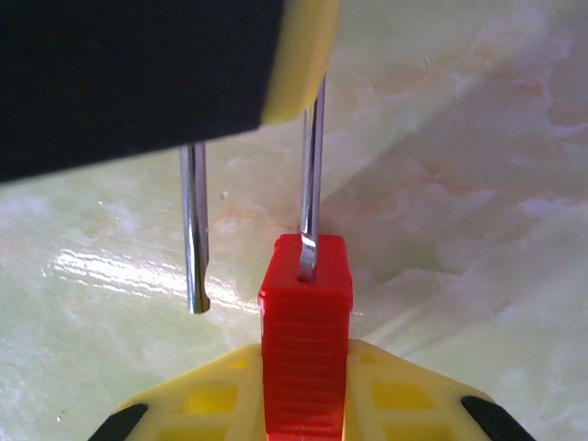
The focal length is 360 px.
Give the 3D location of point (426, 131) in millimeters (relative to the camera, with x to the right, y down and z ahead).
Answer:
(39, -27, 107)

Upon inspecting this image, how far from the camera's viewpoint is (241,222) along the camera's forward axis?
0.375 ft

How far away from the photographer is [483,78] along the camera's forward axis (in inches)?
4.06

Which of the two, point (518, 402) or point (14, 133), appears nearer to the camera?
point (14, 133)

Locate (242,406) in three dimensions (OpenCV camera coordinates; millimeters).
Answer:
(-10, 33, 63)

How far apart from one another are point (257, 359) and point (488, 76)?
3.95 inches

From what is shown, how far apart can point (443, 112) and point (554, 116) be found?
33 mm

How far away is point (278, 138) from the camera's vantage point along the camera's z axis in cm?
10.8

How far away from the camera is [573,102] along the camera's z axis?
0.105 meters

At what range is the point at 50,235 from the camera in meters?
0.116

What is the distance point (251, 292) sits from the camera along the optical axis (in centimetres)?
12.0

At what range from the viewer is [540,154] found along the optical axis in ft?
0.356

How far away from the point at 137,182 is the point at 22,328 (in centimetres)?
6.9

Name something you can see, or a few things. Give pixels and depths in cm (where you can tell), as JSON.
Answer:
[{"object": "red padlock", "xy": [305, 294], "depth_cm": 7.4}, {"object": "green table", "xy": [478, 185], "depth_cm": 11.1}, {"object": "thin key", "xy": [313, 174]}]

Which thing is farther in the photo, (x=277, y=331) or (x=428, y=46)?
(x=428, y=46)

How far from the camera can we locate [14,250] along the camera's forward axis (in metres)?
0.117

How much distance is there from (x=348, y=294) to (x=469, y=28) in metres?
0.083

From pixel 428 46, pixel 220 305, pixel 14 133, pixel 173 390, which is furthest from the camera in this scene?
pixel 220 305
